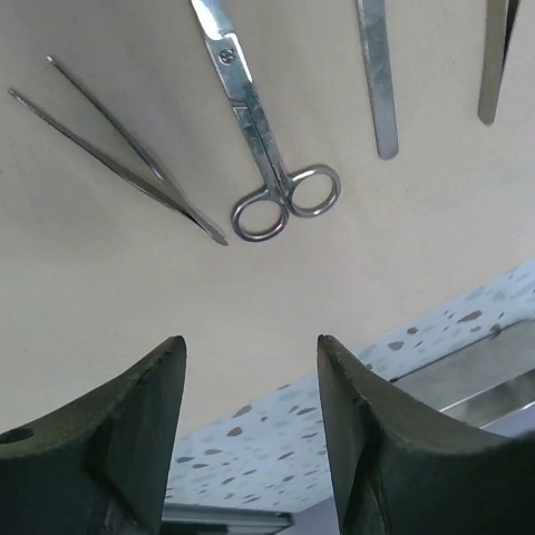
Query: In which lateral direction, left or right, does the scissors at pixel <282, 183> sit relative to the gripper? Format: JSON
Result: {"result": "right"}
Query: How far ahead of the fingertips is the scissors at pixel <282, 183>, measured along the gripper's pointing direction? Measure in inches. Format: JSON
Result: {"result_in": 2.9}
